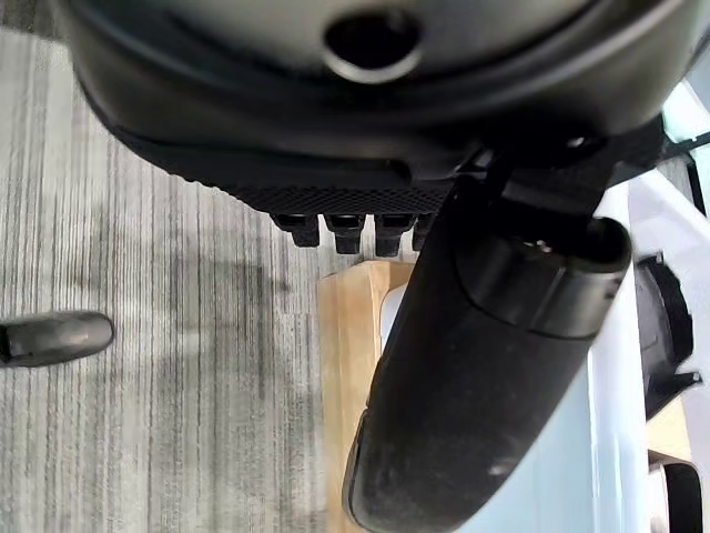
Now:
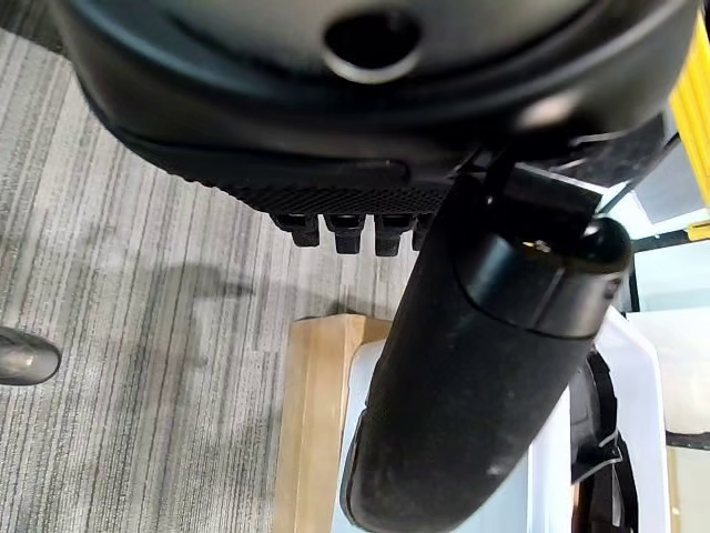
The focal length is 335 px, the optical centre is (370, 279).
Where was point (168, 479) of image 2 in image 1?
[219, 441]
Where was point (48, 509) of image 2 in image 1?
[111, 477]
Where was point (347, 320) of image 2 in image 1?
[371, 268]
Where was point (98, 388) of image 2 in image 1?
[138, 362]
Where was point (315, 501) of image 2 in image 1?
hidden
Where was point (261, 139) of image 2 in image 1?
on the gripper
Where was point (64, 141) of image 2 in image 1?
[60, 124]
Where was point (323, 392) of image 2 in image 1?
[356, 346]
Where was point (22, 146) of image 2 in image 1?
[18, 137]
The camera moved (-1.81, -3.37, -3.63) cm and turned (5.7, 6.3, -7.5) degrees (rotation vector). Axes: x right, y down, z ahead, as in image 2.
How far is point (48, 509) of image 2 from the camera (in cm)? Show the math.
Same point in image 1: (111, 477)
Lens distortion: too large to triangulate
Depth by eye ~ 40.8 cm
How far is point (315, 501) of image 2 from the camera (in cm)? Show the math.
Same point in image 1: hidden, so can't triangulate
Depth by eye ~ 50.0 cm
